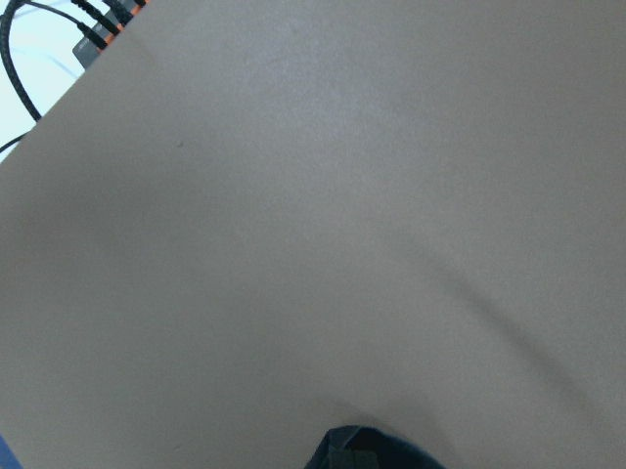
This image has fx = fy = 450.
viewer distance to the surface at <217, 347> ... 22.8 centimeters.
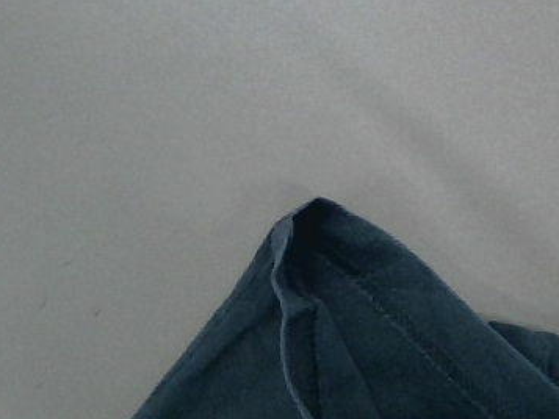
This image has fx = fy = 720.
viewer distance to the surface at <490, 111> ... 23.9 centimeters.
